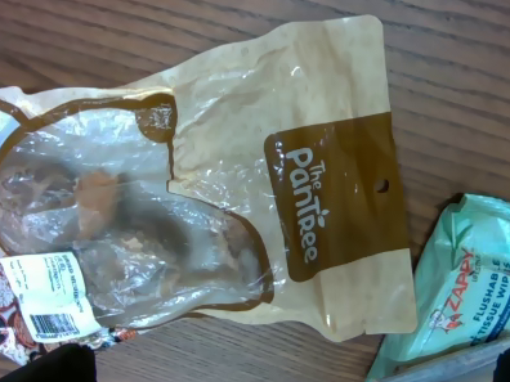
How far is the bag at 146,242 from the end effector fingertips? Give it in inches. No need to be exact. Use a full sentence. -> The gap between the jaw tips and the bag at 146,242 is about 5 inches.
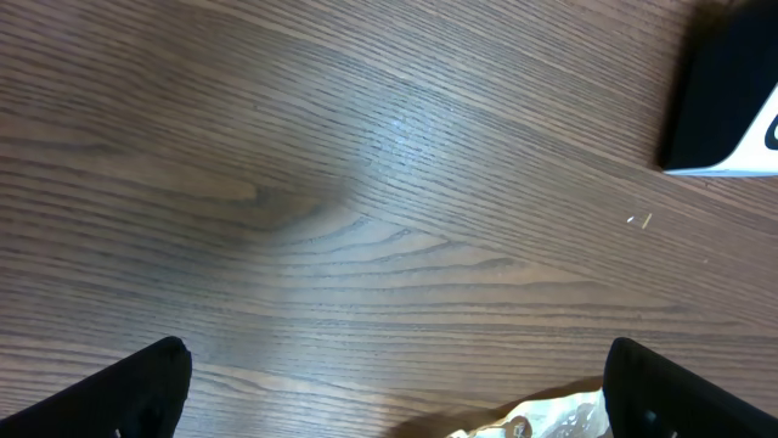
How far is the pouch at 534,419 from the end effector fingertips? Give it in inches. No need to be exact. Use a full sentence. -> The gap between the jaw tips and the pouch at 534,419 is about 12 inches.
